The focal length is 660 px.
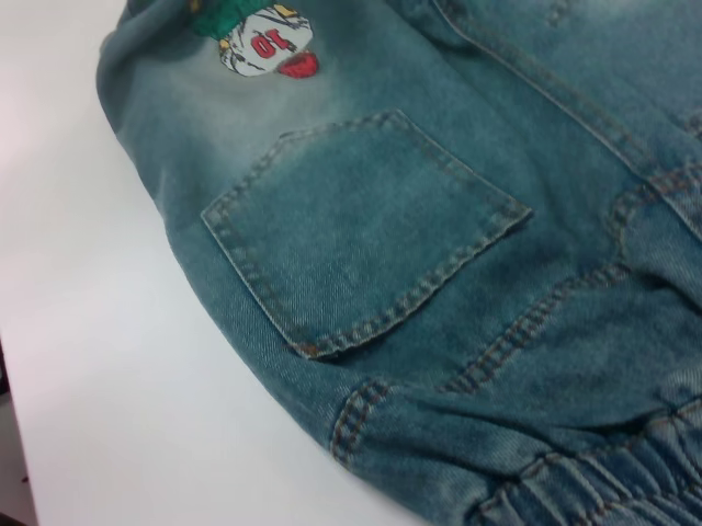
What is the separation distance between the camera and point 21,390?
1.049ft

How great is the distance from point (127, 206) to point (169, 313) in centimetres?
8.8

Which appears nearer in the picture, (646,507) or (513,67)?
(646,507)

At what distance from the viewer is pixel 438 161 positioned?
1.075 feet

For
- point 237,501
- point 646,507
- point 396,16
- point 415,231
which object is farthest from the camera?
point 396,16

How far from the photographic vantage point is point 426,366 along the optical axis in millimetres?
263

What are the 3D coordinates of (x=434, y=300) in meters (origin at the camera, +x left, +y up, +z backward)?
(-0.032, -0.015, -0.280)

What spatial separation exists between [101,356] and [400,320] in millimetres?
147

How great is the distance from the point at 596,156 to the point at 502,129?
4.9cm

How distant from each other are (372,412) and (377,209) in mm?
109

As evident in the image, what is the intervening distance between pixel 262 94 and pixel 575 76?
17.8cm

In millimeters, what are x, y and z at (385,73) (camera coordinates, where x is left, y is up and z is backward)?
(-16, 108, -377)

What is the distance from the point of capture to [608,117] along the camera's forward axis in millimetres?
305

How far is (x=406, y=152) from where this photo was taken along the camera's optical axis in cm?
33.7

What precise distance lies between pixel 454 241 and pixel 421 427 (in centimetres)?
9.0

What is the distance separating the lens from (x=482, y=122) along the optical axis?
33.3 cm

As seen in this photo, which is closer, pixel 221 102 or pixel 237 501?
pixel 237 501

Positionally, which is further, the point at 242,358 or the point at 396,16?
the point at 396,16

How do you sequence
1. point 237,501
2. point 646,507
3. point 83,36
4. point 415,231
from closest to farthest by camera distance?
1. point 646,507
2. point 237,501
3. point 415,231
4. point 83,36

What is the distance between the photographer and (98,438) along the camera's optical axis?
0.957 ft

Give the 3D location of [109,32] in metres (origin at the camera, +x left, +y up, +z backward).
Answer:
(0.185, 0.173, -0.498)

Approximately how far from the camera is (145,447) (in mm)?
283

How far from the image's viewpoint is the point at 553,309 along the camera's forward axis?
262 millimetres
